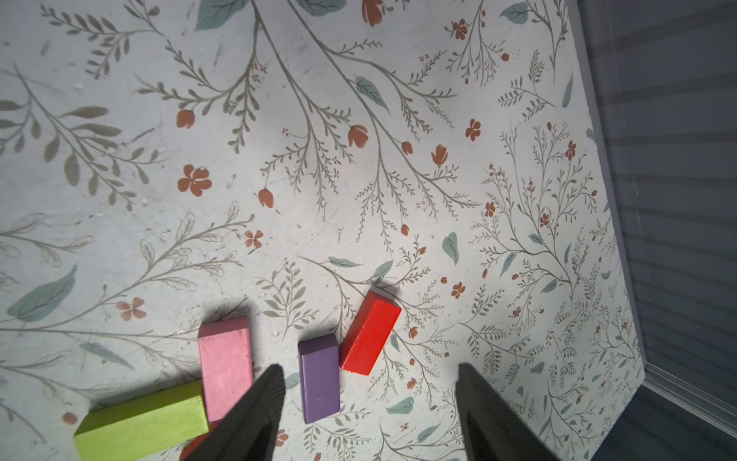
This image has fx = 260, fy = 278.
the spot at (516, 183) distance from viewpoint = 26.0 cm
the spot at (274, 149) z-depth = 16.1 cm
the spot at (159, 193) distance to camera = 14.3 cm
